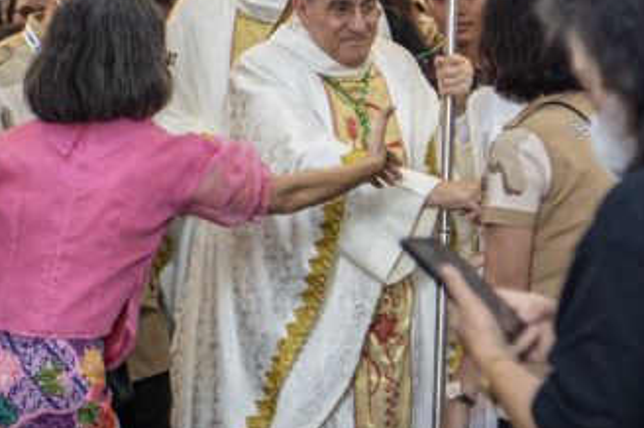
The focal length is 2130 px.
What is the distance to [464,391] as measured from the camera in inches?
185

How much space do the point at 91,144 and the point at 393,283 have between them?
48.5 inches

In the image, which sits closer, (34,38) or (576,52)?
(576,52)

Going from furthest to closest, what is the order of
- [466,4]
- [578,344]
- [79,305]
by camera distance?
[466,4]
[79,305]
[578,344]

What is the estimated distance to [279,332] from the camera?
4985mm

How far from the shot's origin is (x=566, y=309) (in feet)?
8.23

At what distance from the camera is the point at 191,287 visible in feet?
17.2

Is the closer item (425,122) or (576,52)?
(576,52)

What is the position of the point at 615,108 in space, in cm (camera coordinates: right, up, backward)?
(36, 13, -258)

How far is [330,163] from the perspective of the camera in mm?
4759

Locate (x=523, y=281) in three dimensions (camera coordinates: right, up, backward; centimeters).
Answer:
(40, -13, -422)

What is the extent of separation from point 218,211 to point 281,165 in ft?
2.35

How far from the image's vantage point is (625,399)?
2.42 meters

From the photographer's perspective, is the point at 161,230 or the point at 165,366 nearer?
the point at 161,230

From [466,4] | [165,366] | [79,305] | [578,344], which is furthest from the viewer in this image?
[466,4]

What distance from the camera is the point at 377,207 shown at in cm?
491

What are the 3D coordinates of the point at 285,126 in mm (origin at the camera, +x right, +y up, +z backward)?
(-83, 199, -4861)

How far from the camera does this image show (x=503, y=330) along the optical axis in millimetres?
2666

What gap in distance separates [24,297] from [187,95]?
1563 millimetres

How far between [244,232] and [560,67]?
104 centimetres

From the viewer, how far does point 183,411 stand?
16.9 feet

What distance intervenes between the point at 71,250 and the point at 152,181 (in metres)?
0.20

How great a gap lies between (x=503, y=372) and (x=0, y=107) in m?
2.64
